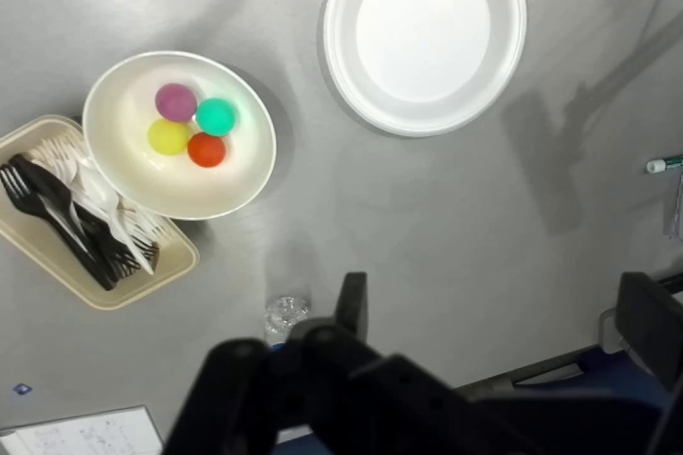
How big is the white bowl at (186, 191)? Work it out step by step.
Physical size ~ 17.2 cm
Opposite edges: (143, 206), (215, 62)
Size in pixels = sqrt((215 - 143)**2 + (206 - 62)**2) = 161 px
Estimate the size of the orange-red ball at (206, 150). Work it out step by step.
Physical size ~ 3.8 cm
Opposite edges: (188, 145), (224, 156)
Size in pixels = sqrt((224 - 188)**2 + (156 - 145)**2) = 38 px
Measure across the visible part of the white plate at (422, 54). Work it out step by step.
Physical size ~ 21.3 cm
Opposite edges: (329, 68), (515, 68)
Size in pixels = 515 - 329 = 186 px
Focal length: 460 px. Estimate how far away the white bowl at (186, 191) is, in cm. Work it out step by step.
Distance = focal length * physical size / size in pixels = 460 * 17.2 / 161 = 49.1 cm
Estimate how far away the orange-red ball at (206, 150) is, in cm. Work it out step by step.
Distance = focal length * physical size / size in pixels = 460 * 3.8 / 38 = 46.0 cm
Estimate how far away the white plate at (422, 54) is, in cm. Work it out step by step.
Distance = focal length * physical size / size in pixels = 460 * 21.3 / 186 = 52.7 cm
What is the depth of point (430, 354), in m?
0.783
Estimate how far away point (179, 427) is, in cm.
8.6
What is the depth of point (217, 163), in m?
0.511
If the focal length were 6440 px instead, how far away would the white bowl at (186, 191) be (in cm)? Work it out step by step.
Distance = focal length * physical size / size in pixels = 6440 * 17.2 / 161 = 688.0 cm
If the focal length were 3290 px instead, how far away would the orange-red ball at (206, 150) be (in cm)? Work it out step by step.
Distance = focal length * physical size / size in pixels = 3290 * 3.8 / 38 = 329.0 cm
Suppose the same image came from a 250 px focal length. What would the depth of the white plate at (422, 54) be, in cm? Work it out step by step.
Distance = focal length * physical size / size in pixels = 250 * 21.3 / 186 = 28.6 cm
